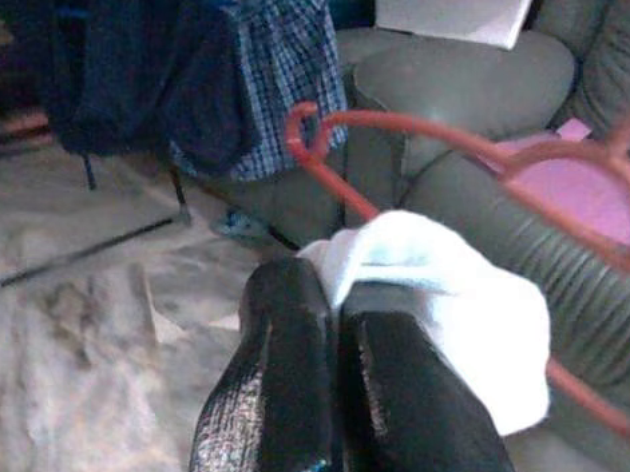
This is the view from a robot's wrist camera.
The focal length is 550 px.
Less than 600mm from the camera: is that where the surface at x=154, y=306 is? no
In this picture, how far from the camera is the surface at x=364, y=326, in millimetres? The depth is 73mm.
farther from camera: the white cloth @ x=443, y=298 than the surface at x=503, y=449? yes
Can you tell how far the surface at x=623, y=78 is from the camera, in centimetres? Roughly 112.6cm.
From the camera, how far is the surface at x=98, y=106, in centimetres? I'd say 77.7cm.
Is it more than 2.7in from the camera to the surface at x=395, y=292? yes
